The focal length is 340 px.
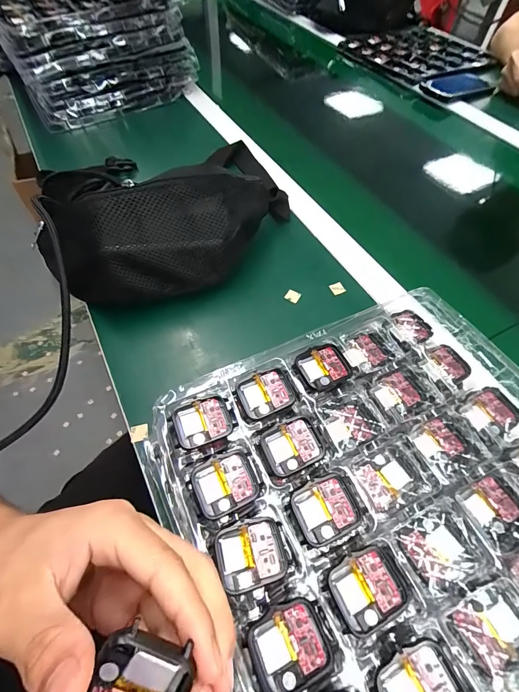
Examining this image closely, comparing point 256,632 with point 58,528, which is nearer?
point 58,528

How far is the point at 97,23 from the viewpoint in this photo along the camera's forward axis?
0.501 metres

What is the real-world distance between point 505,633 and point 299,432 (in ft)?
0.561

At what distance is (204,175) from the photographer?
14.11 inches

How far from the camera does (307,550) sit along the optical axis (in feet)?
0.730

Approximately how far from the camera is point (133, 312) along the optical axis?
0.377m

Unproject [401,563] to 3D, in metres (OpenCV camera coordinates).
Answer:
(0.091, 0.139, 0.217)

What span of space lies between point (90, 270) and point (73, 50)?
0.420 metres

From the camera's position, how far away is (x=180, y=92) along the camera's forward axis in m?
0.636

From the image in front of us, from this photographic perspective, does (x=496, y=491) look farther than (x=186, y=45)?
No

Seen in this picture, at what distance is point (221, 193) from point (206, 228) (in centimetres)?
4.2

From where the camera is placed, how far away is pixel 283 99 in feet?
3.756

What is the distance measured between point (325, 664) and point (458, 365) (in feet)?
0.811

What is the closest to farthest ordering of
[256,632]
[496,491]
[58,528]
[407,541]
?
[58,528] < [256,632] < [407,541] < [496,491]

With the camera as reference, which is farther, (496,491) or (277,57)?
(277,57)

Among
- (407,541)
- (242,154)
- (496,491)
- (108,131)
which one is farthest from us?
(108,131)

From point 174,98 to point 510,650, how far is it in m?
0.836

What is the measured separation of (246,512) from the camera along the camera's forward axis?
232 millimetres

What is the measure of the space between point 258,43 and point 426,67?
0.651 metres

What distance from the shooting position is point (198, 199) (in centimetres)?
35.7

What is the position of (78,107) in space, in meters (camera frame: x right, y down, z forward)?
(-0.302, -0.398, 0.566)

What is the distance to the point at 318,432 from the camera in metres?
0.259

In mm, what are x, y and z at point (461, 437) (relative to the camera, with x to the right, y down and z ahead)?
(157, 71, 263)
